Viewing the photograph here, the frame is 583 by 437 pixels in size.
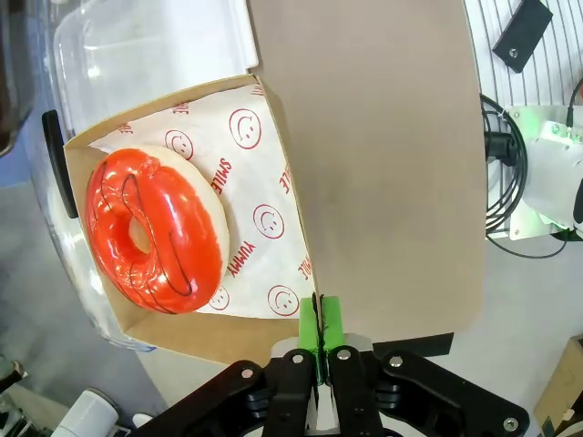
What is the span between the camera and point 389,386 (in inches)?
3.74

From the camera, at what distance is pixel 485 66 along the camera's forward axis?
0.427 meters

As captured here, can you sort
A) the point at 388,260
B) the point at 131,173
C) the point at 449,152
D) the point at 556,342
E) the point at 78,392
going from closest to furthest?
1. the point at 131,173
2. the point at 449,152
3. the point at 388,260
4. the point at 556,342
5. the point at 78,392

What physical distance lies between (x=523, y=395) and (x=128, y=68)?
2.410 meters

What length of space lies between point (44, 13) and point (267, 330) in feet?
1.841

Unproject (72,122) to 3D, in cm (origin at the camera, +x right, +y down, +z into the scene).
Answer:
(-33.7, -15.5, 41.4)

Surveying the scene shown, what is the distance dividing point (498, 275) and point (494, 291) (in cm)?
8.7

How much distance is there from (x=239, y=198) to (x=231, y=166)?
1.5 cm

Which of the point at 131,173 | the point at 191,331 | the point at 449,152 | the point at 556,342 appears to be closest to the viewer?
the point at 131,173

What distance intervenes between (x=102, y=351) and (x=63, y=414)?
200.1 cm

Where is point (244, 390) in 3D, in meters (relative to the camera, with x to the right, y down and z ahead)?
(-0.014, 0.050, 0.090)

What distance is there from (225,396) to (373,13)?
15.17 inches

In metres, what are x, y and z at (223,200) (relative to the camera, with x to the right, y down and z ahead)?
(-0.032, -0.010, 0.155)

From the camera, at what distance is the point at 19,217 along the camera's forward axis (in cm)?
172.2

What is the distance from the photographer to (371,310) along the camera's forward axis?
0.454 m

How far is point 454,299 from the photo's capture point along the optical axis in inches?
16.88

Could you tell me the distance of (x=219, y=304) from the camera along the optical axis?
0.190 meters

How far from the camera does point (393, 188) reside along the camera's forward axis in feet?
1.268

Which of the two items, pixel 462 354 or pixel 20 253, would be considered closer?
pixel 462 354

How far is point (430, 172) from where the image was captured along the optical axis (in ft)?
1.221

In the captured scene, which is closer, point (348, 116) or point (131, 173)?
point (131, 173)

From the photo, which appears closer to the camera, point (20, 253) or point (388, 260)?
point (388, 260)

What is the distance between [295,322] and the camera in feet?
0.573
